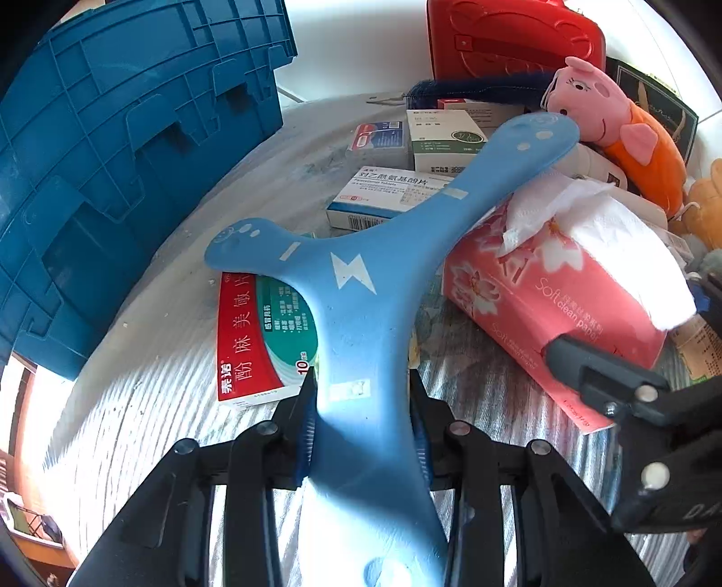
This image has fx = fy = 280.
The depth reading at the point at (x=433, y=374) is 0.135 metres.
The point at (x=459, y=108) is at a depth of 0.277 metres.
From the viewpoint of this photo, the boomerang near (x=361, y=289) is 0.103 metres away.
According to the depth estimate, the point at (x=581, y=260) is 0.092 metres from the camera.
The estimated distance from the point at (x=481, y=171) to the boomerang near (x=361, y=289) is 0.081 metres.
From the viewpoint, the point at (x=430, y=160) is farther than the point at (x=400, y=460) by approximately 0.139 metres.
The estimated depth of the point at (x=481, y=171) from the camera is 0.111 metres.
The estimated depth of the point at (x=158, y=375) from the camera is 0.160 metres.
